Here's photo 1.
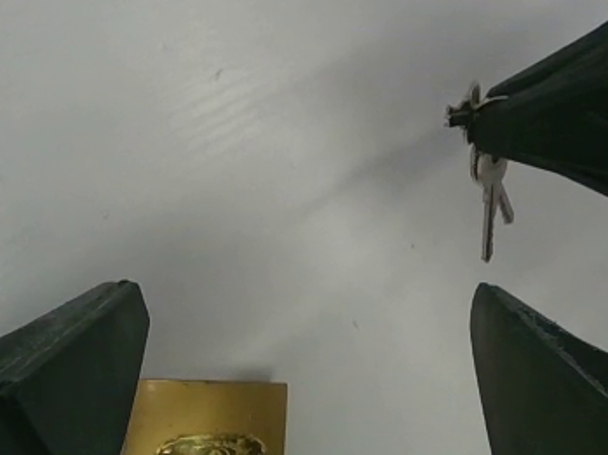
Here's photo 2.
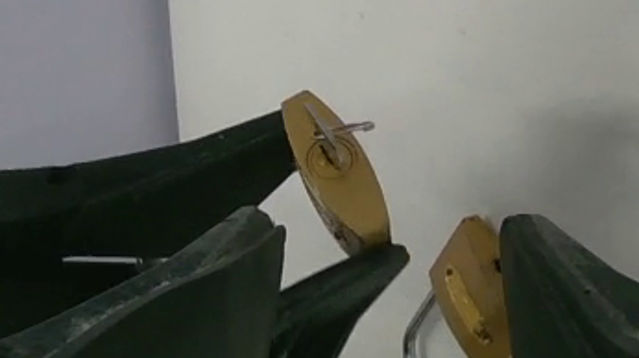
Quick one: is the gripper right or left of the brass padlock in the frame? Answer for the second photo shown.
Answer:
Left.
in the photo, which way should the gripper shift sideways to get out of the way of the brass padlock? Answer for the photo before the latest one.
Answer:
Right.
